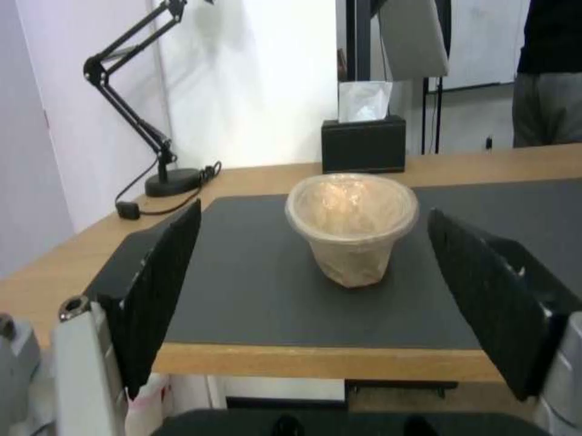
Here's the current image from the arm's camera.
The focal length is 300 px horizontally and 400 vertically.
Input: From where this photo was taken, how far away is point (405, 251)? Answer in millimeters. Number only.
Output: 389
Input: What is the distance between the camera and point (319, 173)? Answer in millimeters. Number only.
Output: 775
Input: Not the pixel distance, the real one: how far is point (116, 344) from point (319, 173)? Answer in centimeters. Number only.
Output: 71.8
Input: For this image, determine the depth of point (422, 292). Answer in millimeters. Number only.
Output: 315
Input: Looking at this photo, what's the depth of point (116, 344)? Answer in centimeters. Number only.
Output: 7.7
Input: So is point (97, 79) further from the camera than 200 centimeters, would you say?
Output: no
